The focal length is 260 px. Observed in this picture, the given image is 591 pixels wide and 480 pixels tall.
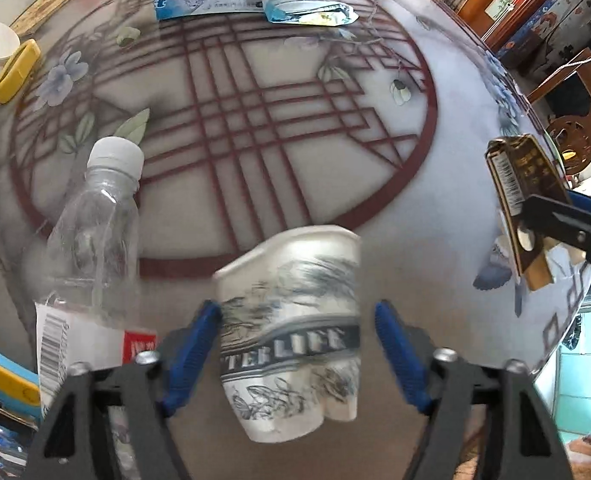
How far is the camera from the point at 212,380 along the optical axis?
0.394ft

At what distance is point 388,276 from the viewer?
0.15 meters

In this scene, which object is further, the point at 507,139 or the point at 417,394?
the point at 507,139

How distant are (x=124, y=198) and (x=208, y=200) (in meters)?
0.05

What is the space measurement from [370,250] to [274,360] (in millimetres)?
88

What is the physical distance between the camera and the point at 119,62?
0.15 metres

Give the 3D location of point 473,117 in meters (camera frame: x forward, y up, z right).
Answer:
(0.199, 0.123, 0.180)

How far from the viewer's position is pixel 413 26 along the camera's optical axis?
0.734 feet

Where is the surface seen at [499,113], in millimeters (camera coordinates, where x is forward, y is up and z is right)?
(216, 150, 244)

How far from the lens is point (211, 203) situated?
0.14 meters

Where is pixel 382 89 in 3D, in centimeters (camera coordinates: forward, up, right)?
(18.0, 12.2, 7.1)

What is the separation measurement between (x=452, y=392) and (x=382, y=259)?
0.325 feet

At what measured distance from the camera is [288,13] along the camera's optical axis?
16.5 centimetres

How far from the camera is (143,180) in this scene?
0.442ft

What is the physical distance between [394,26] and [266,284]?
1.029 feet

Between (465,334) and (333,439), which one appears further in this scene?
(465,334)

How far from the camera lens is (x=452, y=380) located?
2.39 inches

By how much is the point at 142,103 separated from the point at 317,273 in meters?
0.17

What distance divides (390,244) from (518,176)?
8.8 cm

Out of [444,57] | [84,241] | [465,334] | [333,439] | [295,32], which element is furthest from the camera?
[444,57]

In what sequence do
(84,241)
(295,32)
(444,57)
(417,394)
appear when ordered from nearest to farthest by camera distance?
(417,394) < (84,241) < (295,32) < (444,57)

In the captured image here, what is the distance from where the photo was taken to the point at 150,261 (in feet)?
0.42

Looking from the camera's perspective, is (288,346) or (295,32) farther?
(295,32)
